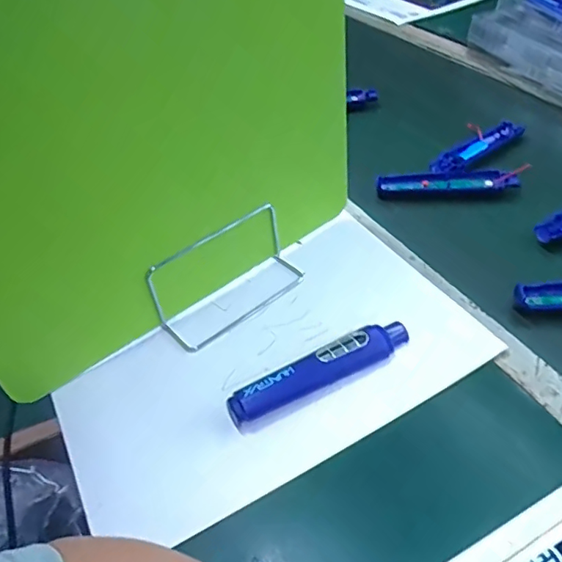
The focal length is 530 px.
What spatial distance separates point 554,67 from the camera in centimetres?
80.1

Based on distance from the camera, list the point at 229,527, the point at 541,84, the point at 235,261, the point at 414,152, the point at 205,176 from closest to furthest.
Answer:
the point at 229,527 < the point at 235,261 < the point at 205,176 < the point at 541,84 < the point at 414,152

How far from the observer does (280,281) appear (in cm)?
57.0

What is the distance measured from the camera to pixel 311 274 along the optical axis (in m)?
0.57

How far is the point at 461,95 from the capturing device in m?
1.07

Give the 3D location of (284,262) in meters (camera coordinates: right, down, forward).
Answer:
(0.004, -0.021, 0.591)

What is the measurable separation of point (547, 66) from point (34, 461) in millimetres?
1002

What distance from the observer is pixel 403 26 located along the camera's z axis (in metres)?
1.09

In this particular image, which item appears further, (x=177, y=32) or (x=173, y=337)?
(x=173, y=337)

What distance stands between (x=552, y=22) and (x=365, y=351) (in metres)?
0.71

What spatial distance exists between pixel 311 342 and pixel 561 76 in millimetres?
608

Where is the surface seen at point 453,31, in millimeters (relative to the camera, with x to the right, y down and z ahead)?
(352, -510, 1080)

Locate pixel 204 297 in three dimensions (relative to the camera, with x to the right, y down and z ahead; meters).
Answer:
(-0.079, 0.017, 0.557)

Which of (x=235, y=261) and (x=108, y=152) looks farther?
(x=235, y=261)

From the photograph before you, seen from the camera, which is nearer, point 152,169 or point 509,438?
point 509,438

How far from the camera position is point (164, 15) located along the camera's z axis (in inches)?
13.98

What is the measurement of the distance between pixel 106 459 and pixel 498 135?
649 mm

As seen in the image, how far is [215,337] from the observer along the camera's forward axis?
1.712ft

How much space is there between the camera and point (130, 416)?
456 mm

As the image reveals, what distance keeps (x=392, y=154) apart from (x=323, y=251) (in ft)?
2.05

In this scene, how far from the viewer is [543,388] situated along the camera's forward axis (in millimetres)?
444

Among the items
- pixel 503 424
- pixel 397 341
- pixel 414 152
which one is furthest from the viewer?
pixel 414 152

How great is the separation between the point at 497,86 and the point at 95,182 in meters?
0.85
